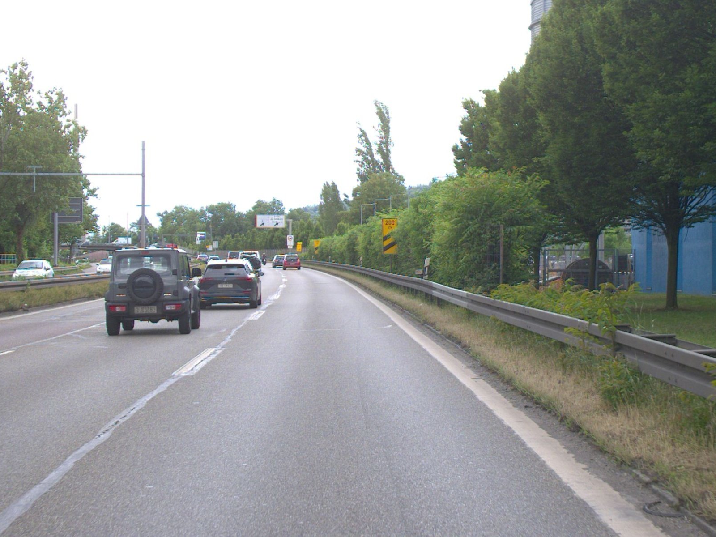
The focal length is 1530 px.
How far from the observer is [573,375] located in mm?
15927

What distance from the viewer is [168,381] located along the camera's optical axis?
18272mm

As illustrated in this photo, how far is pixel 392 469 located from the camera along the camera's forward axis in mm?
10878

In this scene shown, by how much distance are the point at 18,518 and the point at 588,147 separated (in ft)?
118

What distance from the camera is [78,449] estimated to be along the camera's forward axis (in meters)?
12.0

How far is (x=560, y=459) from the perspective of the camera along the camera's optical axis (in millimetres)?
11174

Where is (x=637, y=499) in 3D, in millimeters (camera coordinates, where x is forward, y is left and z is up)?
(9463, -1725, -1413)

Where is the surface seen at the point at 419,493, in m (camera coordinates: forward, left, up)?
(9.74, -0.39, -1.42)

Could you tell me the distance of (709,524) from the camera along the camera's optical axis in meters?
8.24

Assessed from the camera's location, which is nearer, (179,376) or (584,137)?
(179,376)

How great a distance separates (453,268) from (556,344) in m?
17.9

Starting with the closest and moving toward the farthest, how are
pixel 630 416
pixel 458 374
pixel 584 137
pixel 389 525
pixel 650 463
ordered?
1. pixel 389 525
2. pixel 650 463
3. pixel 630 416
4. pixel 458 374
5. pixel 584 137

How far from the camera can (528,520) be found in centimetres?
879

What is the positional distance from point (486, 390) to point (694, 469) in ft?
22.7

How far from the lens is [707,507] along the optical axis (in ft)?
27.9

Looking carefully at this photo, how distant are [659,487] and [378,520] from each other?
1.96m

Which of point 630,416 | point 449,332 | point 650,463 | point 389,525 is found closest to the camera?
point 389,525

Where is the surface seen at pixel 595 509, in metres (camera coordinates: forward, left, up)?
(9.15, -1.42, -1.43)

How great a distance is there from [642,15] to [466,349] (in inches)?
431

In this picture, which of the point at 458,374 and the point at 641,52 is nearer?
the point at 458,374

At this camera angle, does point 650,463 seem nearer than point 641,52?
Yes

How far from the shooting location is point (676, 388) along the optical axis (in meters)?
12.1

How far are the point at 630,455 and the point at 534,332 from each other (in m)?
10.2
